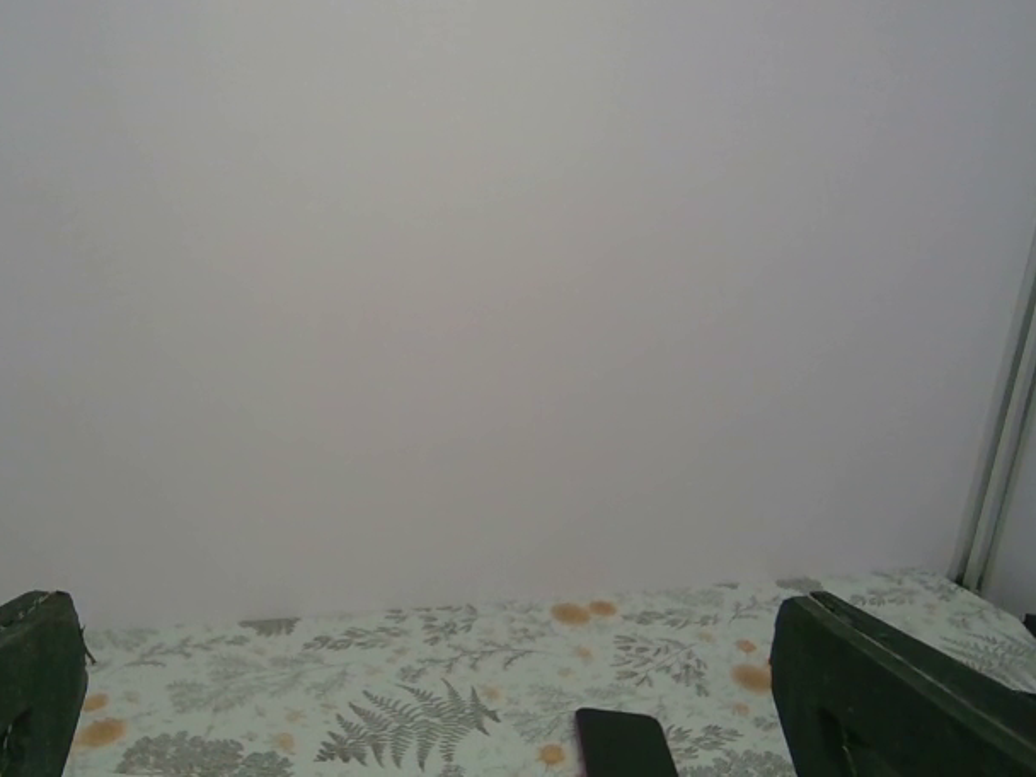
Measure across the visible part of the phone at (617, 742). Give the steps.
Physical size ~ 6.8 cm
Opposite edges: (580, 742), (665, 742)
Size in pixels = 665 - 580 = 85 px
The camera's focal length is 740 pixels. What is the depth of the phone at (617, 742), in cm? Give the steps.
Distance = focal length * physical size / size in pixels = 740 * 6.8 / 85 = 59.2 cm
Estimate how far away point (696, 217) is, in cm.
71.7
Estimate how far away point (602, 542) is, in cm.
79.7
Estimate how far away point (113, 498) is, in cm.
66.8
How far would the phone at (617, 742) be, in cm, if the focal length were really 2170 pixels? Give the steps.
Distance = focal length * physical size / size in pixels = 2170 * 6.8 / 85 = 173.6 cm
